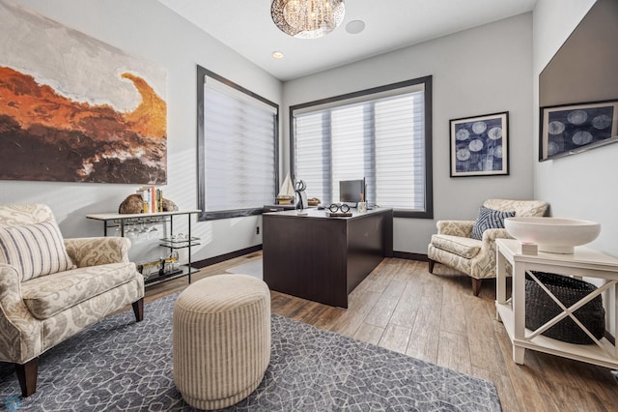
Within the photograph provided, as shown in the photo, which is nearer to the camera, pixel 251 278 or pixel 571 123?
pixel 251 278

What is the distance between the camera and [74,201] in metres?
2.16

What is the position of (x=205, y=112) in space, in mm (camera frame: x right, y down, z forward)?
(-1352, -1214, 3320)

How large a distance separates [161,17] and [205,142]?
136 centimetres

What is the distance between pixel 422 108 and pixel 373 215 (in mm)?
1821

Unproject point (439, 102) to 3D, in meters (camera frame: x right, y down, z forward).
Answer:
(1.73, -1.38, 3.38)

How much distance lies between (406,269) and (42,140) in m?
3.69

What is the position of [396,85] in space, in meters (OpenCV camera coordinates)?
(1.25, -1.72, 3.65)

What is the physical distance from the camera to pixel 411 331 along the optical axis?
5.74ft

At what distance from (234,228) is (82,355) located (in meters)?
2.33

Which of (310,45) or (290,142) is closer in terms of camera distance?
(310,45)

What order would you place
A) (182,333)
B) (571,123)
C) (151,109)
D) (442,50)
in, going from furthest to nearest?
(442,50)
(151,109)
(571,123)
(182,333)

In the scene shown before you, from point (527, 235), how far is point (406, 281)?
1444mm

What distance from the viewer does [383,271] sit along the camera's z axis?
121 inches

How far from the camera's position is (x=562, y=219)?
166 centimetres

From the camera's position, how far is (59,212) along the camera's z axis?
2.07 m

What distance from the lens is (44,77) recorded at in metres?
1.96

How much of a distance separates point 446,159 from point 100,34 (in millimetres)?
3938

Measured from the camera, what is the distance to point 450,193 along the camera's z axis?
3.33 meters

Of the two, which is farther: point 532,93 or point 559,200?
point 532,93

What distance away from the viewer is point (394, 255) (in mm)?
3711

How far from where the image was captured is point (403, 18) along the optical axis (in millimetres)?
3008

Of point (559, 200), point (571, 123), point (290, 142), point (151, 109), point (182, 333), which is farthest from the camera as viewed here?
point (290, 142)
